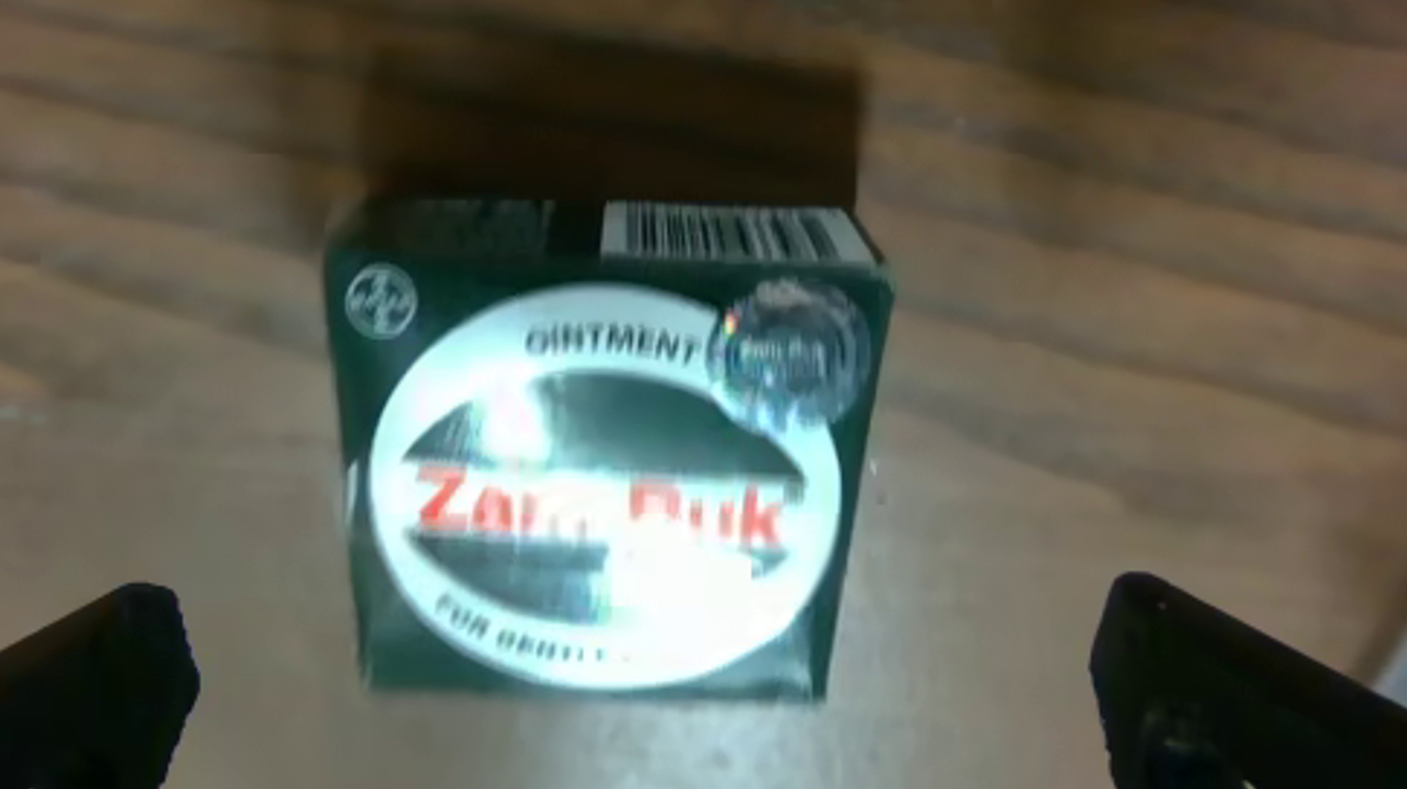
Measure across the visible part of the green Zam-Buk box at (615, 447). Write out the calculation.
Physical size ≈ 6.0 cm
Edge pixels: (343, 439), (862, 456)
Size in the image = √((862 - 343)² + (456 - 439)²) = 519 px
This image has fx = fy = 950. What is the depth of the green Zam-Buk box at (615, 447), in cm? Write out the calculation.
Depth = focal length × physical size / size in the image = 950 × 6.0 / 519 = 11.0 cm
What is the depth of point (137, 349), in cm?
13.7
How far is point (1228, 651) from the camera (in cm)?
7.0
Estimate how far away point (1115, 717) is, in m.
0.080
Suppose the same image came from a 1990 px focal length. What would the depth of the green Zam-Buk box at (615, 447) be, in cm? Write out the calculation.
Depth = focal length × physical size / size in the image = 1990 × 6.0 / 519 = 23.0 cm
